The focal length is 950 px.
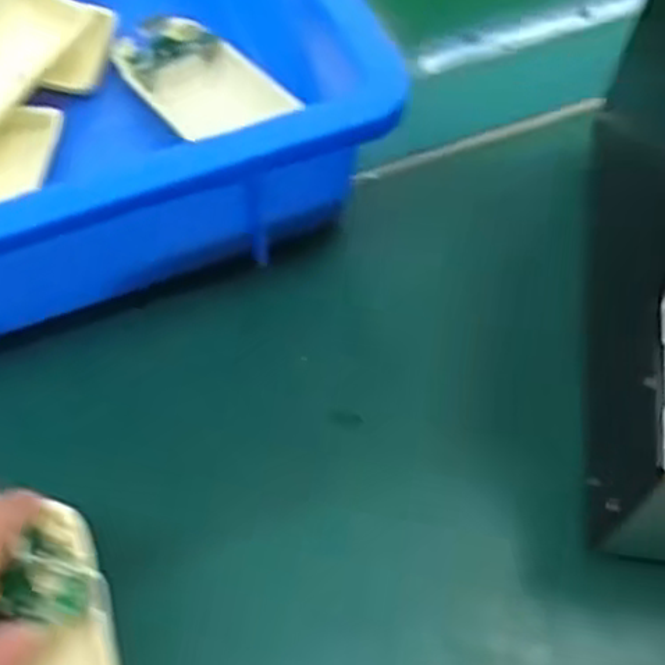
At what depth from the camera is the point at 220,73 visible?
42.1 cm

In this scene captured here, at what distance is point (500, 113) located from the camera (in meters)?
0.44

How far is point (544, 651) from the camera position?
1.042ft

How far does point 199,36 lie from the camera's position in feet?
1.37

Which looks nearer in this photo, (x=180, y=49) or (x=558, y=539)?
(x=558, y=539)

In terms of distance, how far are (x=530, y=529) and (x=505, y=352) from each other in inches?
2.76

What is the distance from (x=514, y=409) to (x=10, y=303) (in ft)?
0.61

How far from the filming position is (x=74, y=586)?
0.25 metres

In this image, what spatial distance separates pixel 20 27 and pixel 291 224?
0.523 ft

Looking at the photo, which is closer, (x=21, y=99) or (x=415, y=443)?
(x=415, y=443)

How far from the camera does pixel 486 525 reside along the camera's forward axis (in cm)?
33.0

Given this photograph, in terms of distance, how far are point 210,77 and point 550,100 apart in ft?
0.50

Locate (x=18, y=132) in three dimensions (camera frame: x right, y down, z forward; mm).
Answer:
(-132, -84, 390)

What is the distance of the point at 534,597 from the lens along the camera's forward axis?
32.2 centimetres

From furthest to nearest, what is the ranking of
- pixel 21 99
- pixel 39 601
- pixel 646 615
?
pixel 21 99 → pixel 646 615 → pixel 39 601

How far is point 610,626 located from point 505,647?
34mm

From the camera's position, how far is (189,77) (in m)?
0.42

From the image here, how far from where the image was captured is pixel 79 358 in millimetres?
375

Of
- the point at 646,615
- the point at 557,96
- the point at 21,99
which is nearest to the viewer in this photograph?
the point at 646,615

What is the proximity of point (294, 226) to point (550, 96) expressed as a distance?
5.98 inches

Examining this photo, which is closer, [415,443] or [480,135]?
[415,443]

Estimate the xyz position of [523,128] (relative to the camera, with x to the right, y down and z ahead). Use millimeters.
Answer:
(83, -89, 430)

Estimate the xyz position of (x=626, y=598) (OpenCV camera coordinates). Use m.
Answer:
(0.095, 0.087, 0.318)
